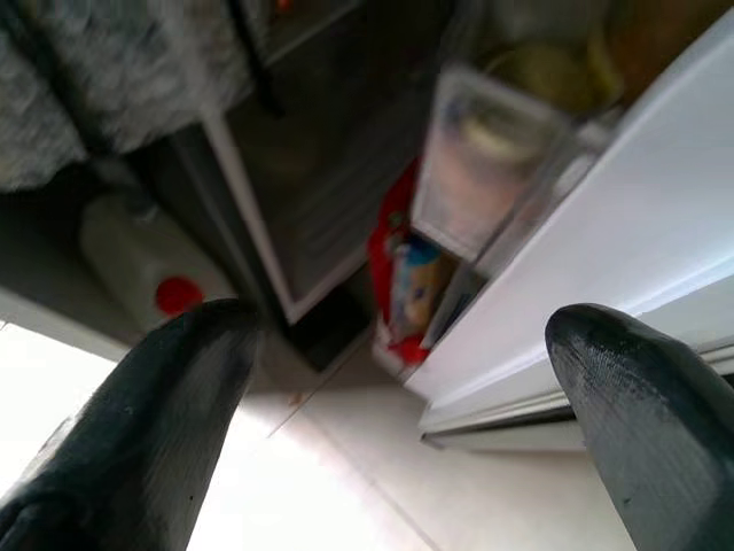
Input: What's the camera's distance to point (178, 53)?
Output: 155 millimeters
Input: Could you work out the distance between point (178, 53) and point (398, 512)?
Output: 632 millimeters
Input: For my depth test, please say which of point (398, 512) and point (79, 125) is the farther object.
Output: point (398, 512)
Input: Where along the depth axis is point (539, 241), counting from the camera?
Output: 197 millimeters
